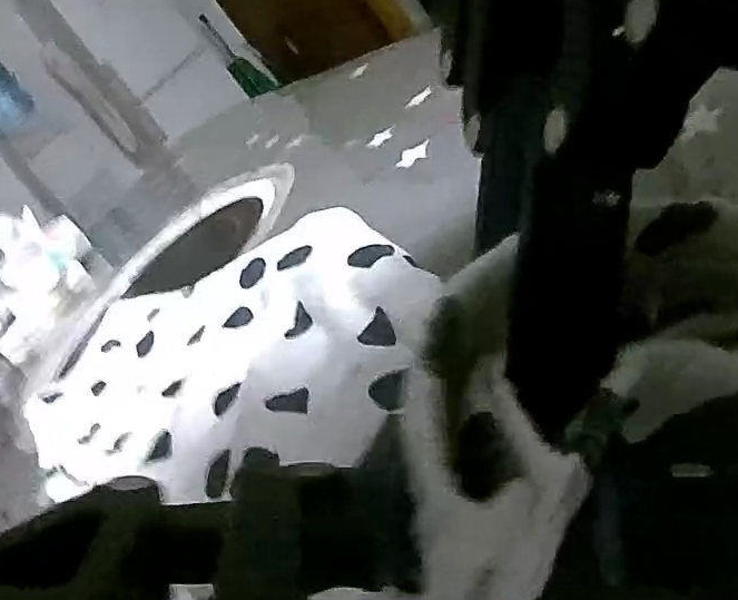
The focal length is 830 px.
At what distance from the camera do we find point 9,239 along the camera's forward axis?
91.0cm

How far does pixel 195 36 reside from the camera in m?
3.836

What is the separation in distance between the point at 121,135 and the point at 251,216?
3.623m

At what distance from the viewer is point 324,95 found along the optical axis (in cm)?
77.1

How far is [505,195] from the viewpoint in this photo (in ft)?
0.539

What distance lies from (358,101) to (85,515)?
58.8 centimetres

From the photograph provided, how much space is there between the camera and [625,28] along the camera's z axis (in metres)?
0.100

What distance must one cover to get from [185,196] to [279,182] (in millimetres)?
245

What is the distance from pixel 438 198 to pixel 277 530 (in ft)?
1.024

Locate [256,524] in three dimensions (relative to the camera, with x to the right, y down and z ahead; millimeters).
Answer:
(-14, 27, 96)

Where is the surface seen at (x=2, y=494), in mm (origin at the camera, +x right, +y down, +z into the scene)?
(-247, 131, 505)

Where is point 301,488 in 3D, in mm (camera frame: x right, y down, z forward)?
(-9, 25, 108)

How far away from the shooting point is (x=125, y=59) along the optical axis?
11.891 ft

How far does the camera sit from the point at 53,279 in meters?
0.911

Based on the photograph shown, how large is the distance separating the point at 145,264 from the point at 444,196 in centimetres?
41.3

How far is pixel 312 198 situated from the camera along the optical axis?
1.752ft

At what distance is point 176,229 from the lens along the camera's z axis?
74.7 centimetres
